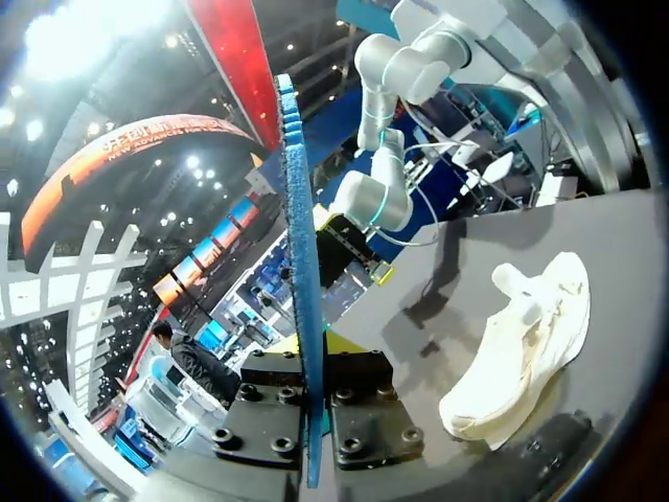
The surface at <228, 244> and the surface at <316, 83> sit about five hundred seventeen centimetres from each other.
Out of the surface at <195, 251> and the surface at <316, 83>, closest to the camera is the surface at <316, 83>.
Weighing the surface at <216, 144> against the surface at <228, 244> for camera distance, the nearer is the surface at <216, 144>.
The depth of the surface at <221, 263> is six hundred six centimetres.
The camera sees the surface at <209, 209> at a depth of five hundred eighty-one centimetres.
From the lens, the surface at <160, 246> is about five hundred four centimetres away.
